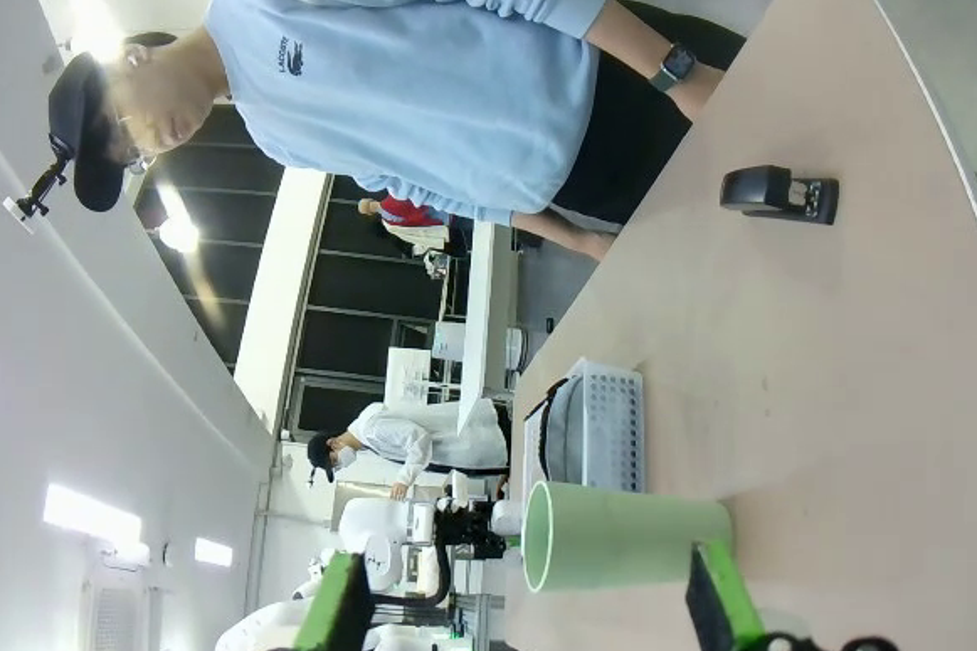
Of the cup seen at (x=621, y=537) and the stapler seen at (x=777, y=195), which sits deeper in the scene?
the cup
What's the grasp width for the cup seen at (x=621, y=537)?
7.2 cm
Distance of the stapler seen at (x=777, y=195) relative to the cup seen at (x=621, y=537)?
26.4 cm
